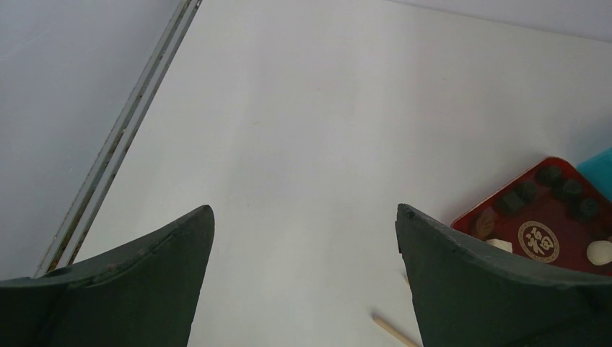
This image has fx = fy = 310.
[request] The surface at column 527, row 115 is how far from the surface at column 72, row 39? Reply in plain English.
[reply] Around 26.0in, point to point.
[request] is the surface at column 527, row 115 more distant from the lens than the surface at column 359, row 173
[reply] yes
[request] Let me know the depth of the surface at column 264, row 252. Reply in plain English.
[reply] 14.8in from the camera.
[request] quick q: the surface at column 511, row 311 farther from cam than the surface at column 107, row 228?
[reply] no
